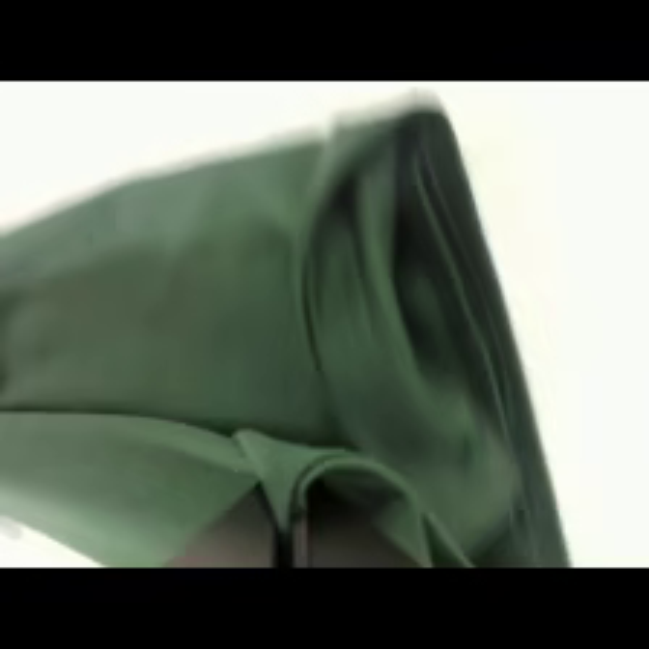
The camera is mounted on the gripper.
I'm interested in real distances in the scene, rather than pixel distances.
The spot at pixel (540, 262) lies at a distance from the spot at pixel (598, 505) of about 8.2 cm.
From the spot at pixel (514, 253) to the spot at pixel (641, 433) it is 6.9 cm.
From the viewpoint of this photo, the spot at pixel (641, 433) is 20.5 cm away.
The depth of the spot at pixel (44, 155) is 39.2 cm.
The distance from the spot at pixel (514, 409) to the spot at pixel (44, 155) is 30.6 cm.
